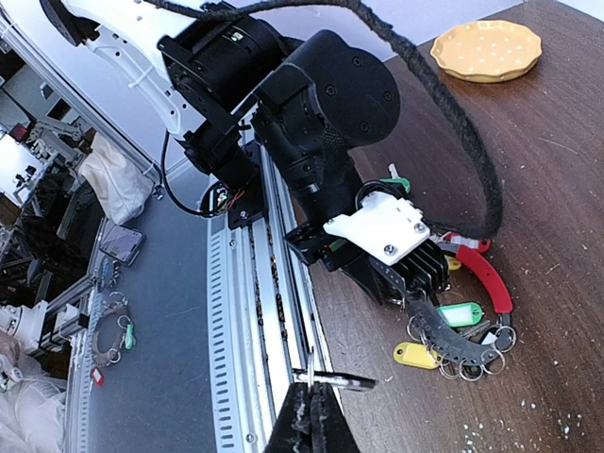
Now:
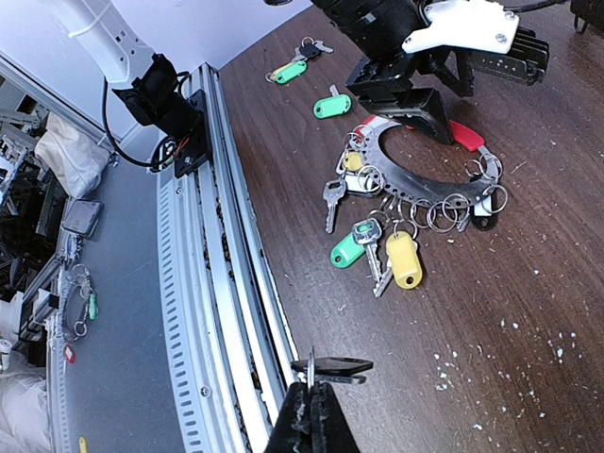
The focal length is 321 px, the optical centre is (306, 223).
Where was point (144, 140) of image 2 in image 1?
[193, 179]
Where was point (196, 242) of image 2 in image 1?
[249, 297]
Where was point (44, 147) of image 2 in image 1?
[90, 169]
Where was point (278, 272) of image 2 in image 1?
[332, 340]
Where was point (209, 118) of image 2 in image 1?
[265, 172]
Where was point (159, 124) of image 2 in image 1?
[215, 173]
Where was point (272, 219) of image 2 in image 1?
[328, 289]
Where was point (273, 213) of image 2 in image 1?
[329, 284]
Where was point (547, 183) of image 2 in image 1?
[575, 285]
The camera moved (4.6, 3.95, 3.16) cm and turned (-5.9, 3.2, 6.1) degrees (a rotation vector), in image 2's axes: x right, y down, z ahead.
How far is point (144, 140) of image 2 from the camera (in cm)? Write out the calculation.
Match in image 1: (193, 179)
Lens distortion: too large to triangulate
Depth by eye: about 58.7 cm
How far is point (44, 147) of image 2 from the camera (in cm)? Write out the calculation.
Match in image 1: (90, 169)
Lens distortion: too large to triangulate
Depth by eye: about 54.4 cm
